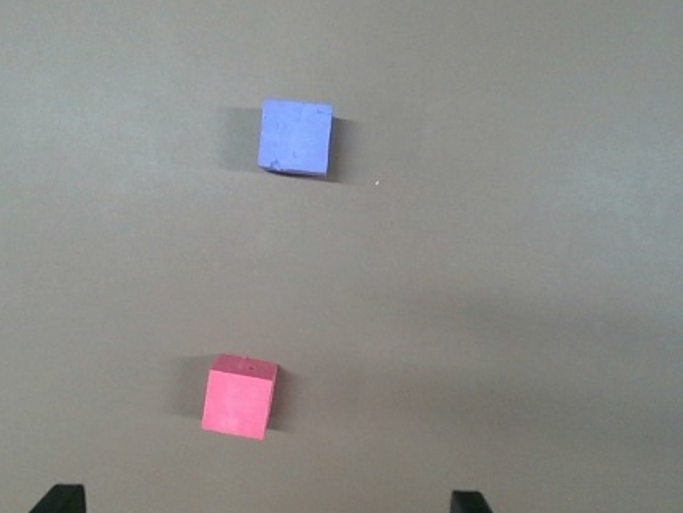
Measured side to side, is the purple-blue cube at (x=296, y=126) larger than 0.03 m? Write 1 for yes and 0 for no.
1
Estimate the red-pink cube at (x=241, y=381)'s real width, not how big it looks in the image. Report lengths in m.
0.059 m
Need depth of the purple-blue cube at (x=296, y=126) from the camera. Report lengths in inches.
21.3 in
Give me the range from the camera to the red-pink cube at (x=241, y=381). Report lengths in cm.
57.3 cm
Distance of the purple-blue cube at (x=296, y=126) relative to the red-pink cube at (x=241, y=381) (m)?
0.236 m
